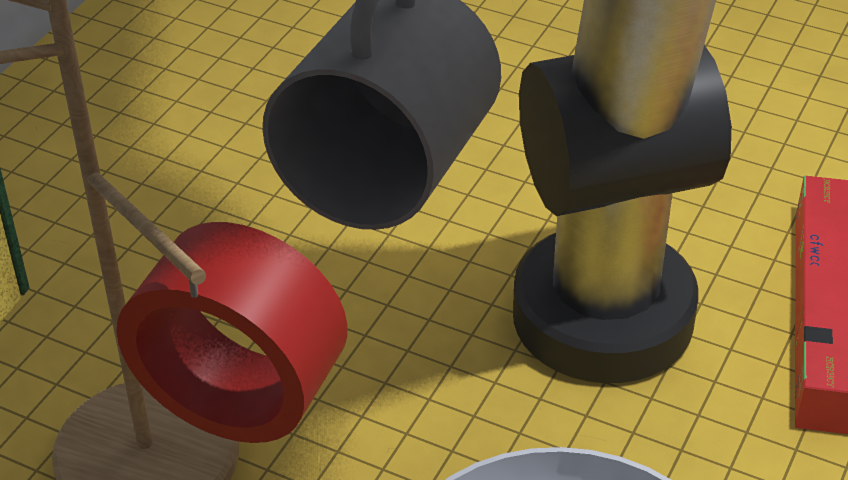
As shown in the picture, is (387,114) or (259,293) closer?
(259,293)

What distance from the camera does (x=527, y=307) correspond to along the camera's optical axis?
968 mm

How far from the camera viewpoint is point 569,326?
95.4 cm

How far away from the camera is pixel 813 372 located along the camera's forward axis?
92.2cm

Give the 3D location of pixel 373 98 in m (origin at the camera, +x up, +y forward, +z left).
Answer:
(0.077, 0.848, 0.027)

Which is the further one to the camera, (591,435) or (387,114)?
(591,435)

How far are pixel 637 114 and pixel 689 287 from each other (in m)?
0.177

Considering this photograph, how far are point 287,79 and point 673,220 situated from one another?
412mm

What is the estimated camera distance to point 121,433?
3.026 feet

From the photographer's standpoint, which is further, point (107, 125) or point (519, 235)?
point (107, 125)

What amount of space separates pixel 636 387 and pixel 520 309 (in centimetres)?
8.6

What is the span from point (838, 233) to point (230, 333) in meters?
0.397

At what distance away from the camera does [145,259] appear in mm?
1052

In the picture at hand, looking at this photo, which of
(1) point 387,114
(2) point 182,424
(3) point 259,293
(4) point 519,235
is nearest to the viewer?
(3) point 259,293

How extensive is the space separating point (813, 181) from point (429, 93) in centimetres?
40.0

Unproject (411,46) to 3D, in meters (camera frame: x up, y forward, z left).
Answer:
(0.093, 0.755, 0.006)

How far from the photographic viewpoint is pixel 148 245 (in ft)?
3.485

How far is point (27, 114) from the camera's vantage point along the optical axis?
1169 millimetres

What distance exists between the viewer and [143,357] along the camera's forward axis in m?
0.737

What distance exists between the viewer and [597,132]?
850mm

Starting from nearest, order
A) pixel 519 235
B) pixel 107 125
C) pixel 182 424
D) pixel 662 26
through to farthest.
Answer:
pixel 662 26, pixel 182 424, pixel 519 235, pixel 107 125

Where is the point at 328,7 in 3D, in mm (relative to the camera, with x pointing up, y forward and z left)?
(188, 1268, 77)

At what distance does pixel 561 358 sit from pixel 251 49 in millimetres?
411
